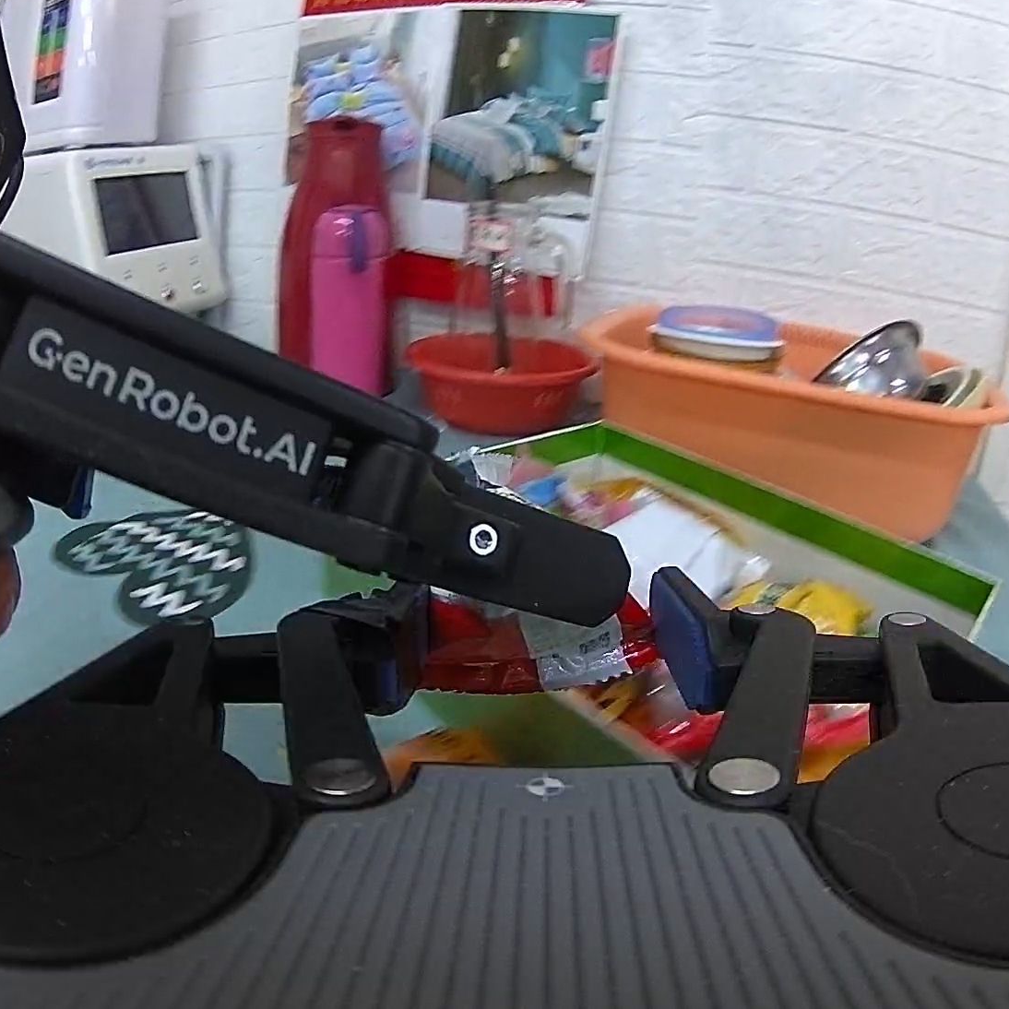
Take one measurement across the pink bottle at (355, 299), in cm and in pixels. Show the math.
Real span ≈ 6.3 cm
Opposite edges: (312, 298), (386, 300)
Span in pixels = √((386 - 312)² + (300 - 298)²) = 74 px
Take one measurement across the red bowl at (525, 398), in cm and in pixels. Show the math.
Real span ≈ 13.9 cm
Opposite edges: (420, 378), (576, 392)
Span in pixels = √((576 - 420)² + (392 - 378)²) = 157 px
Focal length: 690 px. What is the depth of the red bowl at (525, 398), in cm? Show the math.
Distance = focal length × real span / span in pixels = 690 × 13.9 / 157 = 61.1 cm
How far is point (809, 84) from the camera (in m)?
0.570
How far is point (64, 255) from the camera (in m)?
0.621
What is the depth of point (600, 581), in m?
0.111
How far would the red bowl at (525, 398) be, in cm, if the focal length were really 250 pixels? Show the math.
Distance = focal length × real span / span in pixels = 250 × 13.9 / 157 = 22.1 cm
